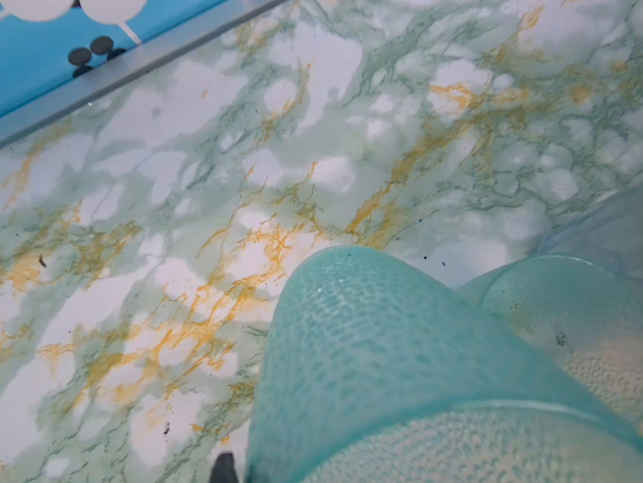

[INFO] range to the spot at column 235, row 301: 0.326 m
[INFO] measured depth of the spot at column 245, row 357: 0.320 m
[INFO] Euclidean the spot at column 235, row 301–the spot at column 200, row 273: 0.033 m
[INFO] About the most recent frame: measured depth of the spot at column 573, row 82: 0.370 m
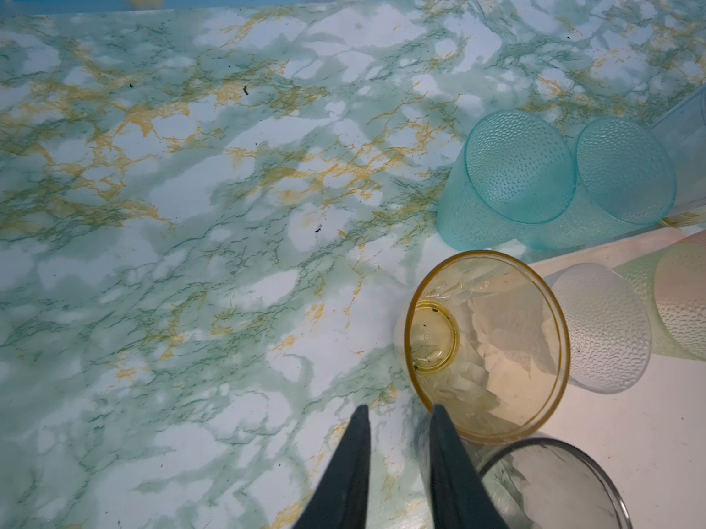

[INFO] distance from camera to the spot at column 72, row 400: 0.271 m
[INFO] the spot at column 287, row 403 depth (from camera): 0.268 m
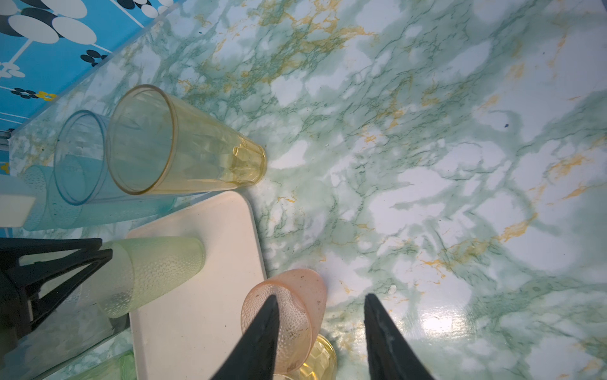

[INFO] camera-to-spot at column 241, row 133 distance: 0.309 m
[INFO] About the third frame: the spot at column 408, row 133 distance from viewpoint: 0.235 m
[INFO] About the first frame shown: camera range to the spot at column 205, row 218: 0.334 m
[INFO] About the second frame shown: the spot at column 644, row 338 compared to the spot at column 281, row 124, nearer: The spot at column 644, row 338
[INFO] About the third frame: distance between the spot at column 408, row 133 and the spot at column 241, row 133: 0.225 m
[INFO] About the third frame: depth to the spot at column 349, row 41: 0.262 m
